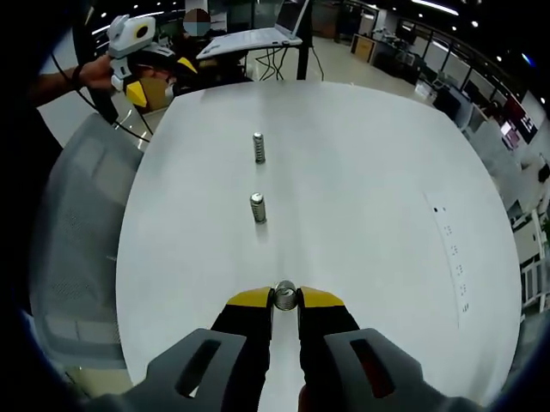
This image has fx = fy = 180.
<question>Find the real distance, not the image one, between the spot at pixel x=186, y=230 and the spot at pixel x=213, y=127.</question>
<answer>22.8 cm</answer>
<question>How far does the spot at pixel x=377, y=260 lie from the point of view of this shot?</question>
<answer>22.0 cm</answer>
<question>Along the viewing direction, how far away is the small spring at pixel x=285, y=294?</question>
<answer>11.5 cm</answer>
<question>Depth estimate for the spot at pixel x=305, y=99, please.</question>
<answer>40.3 cm</answer>
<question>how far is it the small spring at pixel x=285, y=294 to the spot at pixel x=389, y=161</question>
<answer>33.0 cm</answer>
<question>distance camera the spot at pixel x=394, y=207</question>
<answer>26.2 cm</answer>
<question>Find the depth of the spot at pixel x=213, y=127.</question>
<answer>33.6 cm</answer>
